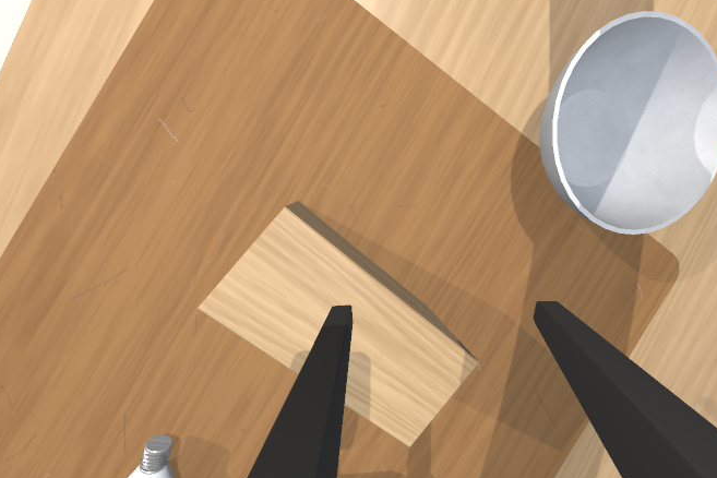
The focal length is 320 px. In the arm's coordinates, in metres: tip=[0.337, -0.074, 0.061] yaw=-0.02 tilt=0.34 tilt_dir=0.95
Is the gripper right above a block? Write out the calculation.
Block: at (385, 327)
Going straight down, the gripper lands at: (375, 245)
Error right in the image ≈ -0.010 m (measured parallel to the ground, though from here the point appears right of the landing spot)
Error up in the image ≈ -0.022 m
Image right, in the arm's axes = (cos(yaw), sin(yaw)) = (cos(-0.02), sin(-0.02)) = (1.000, -0.020)
Image up, in the arm's axes = (-sin(yaw), cos(yaw)) = (0.020, 1.000)
Move = error right × image right + error up × image up = -0.010 × (1.000, -0.020) + (-0.022) × (0.020, 1.000) = (-0.010, -0.022) m
New position = tip + move = (0.337, -0.074) + (-0.010, -0.022) = (0.327, -0.096) m
Distance to move = √((-0.010)² + (-0.022)²) = 0.024 m
Lined up (within 0.02 m)? 0.024 ≥ 0.02, so no
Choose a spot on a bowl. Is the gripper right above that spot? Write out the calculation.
Bowl: at (636, 123)
Going straight down, the gripper lands at: (375, 245)
Error right in the image ≈ 0.193 m
Error up in the image ≈ 0.081 m
Image right, in the arm's axes = (cos(yaw), sin(yaw)) = (cos(-0.02), sin(-0.02)) = (1.000, -0.020)
Image up, in the arm's axes = (-sin(yaw), cos(yaw)) = (0.020, 1.000)
Move = error right × image right + error up × image up = 0.193 × (1.000, -0.020) + 0.081 × (0.020, 1.000) = (0.195, 0.077) m
New position = tip + move = (0.337, -0.074) + (0.195, 0.077) = (0.532, 0.003) m
Distance to move = √(0.195² + 0.077²) = 0.210 m
Lined up (within 0.02 m)? 0.210 ≥ 0.02, so no
